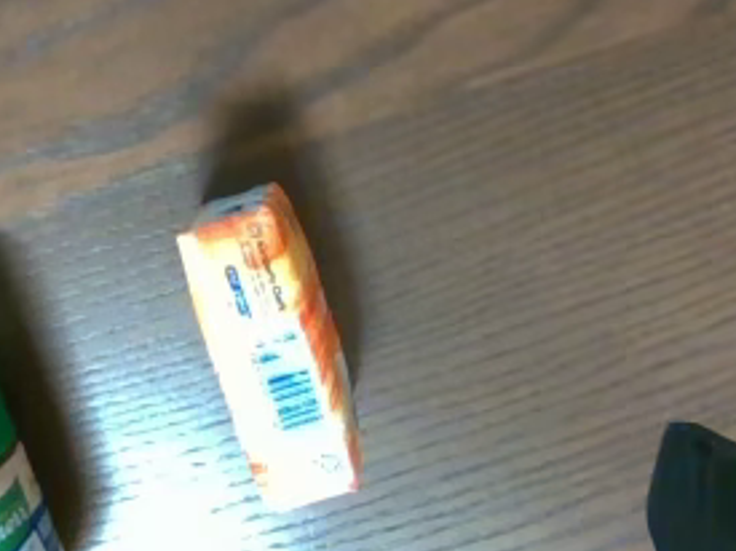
Give me the depth of pixel <566, 89>. I need it in cm.
Answer: The estimated depth of pixel <566, 89> from the camera is 26.1 centimetres.
From the camera, how far is pixel <38, 450> (cm)?
Answer: Measured from the camera, pixel <38, 450> is 26.1 centimetres away.
Does the gap between the lens and pixel <528, 549> exceed 70 centimetres? Reply YES or NO.
Answer: NO.
How far is pixel <614, 458> from me, looking through this camera (cm)?
Answer: The camera sees pixel <614, 458> at a depth of 28.5 centimetres.
Please give distance of pixel <528, 549> from pixel <28, 498>. I need it in cm.
Answer: The real-world distance between pixel <528, 549> and pixel <28, 498> is approximately 15.3 centimetres.
Assess if pixel <28, 498> is at a larger distance from the camera than pixel <525, 145>. Reply YES or NO.
Answer: NO.
Find the depth of pixel <212, 434>. I need it in cm.
Answer: The camera is separated from pixel <212, 434> by 26.7 centimetres.
